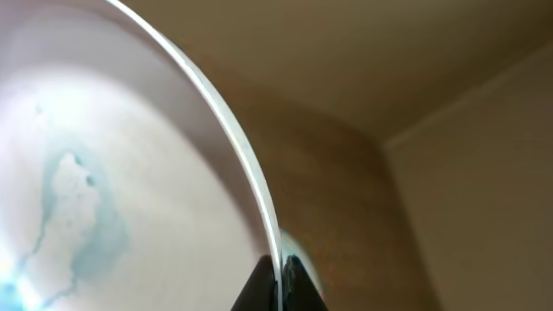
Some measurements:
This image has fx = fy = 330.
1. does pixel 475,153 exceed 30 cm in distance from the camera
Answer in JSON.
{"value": true}
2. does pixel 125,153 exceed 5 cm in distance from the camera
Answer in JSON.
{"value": true}
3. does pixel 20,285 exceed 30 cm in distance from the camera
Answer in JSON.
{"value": false}
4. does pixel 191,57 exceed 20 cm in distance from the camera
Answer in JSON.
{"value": true}
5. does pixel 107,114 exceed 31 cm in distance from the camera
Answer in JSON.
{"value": false}
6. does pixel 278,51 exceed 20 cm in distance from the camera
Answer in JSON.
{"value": true}
